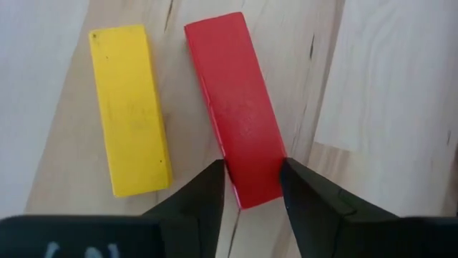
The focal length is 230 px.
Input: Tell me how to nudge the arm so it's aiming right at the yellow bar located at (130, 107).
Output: Left 2.0 inches, up 1.3 inches.
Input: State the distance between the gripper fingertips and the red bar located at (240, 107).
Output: Approx. 1.3 inches.
